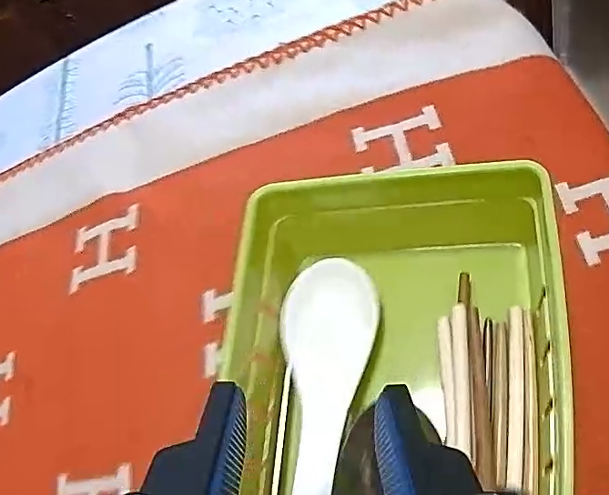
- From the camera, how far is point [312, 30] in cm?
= 34.8
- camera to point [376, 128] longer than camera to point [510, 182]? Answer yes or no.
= Yes.
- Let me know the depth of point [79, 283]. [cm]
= 29.5
